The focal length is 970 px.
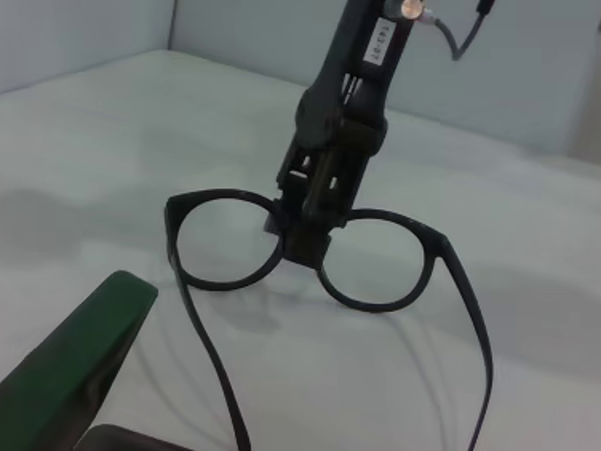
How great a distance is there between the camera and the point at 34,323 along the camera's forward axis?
43.9cm

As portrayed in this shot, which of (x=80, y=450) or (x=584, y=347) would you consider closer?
(x=80, y=450)

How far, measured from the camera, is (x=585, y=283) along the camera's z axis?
0.615 metres

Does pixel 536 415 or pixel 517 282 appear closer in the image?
pixel 536 415

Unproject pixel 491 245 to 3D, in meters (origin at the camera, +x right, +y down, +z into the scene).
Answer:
(0.123, 0.013, 0.643)

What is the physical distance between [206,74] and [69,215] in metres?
0.374

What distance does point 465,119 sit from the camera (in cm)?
89.9

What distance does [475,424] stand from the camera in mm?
440

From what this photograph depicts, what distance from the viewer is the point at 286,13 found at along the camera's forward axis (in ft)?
3.004

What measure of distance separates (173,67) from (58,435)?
26.11 inches

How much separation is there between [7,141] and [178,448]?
0.340 metres

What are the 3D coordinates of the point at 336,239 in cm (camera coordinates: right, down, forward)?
(2.2, 0.8, 60.2)

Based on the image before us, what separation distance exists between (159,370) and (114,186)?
207mm

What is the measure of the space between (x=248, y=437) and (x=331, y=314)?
5.04 inches

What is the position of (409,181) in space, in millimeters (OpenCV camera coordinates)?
(81, -33, 733)

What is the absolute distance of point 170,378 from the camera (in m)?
0.421

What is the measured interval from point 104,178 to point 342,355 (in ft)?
0.736

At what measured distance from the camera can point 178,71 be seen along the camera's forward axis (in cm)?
89.0

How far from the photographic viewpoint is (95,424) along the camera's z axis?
1.247ft

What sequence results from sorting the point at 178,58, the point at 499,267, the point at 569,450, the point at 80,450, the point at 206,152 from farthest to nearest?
the point at 178,58, the point at 206,152, the point at 499,267, the point at 569,450, the point at 80,450

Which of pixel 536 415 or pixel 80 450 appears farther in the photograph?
pixel 536 415

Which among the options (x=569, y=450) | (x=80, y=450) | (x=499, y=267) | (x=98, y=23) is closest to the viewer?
(x=80, y=450)

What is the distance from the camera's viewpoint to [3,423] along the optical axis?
245 millimetres
